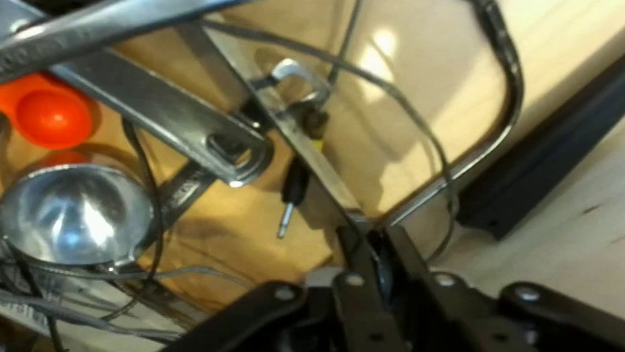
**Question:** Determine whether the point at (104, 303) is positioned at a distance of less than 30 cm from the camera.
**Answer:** Yes.

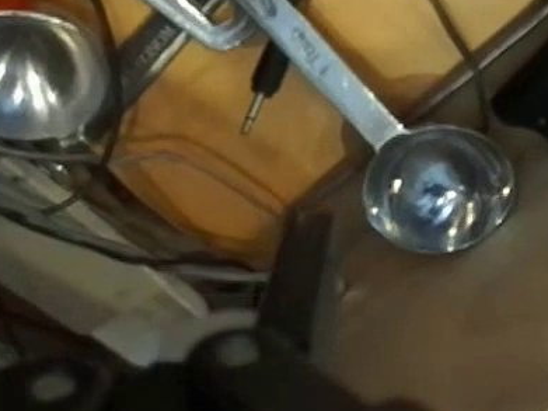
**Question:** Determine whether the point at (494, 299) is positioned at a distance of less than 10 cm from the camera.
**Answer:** No.

